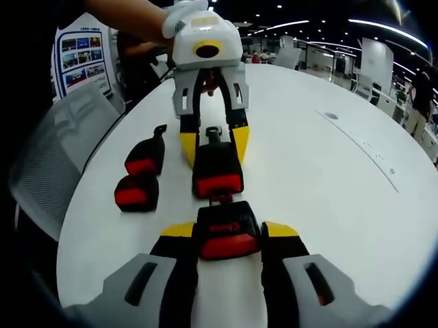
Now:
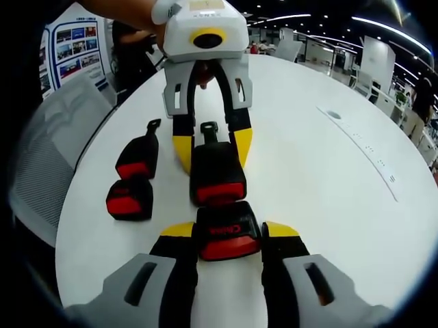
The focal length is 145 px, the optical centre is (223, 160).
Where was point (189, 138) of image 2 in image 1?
[194, 135]
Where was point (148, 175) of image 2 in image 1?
[154, 172]
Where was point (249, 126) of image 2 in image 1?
[246, 125]
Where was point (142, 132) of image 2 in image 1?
[149, 135]
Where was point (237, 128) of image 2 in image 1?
[236, 127]
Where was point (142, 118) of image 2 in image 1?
[149, 123]
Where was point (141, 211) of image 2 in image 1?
[147, 202]
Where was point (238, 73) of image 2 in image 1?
[236, 79]
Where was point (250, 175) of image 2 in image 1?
[249, 174]
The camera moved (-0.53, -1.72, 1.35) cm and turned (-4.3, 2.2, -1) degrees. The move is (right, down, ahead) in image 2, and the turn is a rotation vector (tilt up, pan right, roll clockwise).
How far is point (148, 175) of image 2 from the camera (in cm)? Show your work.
Same point in image 1: (154, 172)
Lens distortion: too large to triangulate
Depth: about 15.8 cm
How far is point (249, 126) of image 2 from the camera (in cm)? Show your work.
Same point in image 1: (246, 125)
Lens distortion: small
Without the rotation = (246, 125) rotated by (4.3, -2.2, 1) degrees = (241, 114)
Shift in y = 114 - 126 = -12 px
Pixels from centre = 114 - 160 = -46 px
Depth = (focal length * move down - pixels from centre * move ahead) / shift = (145 * (-1.72) - (-46) * 1.35) / (-12) = (-249.4 - (-62.1)) / (-12) = -187.3 / (-12) = 15.6 cm
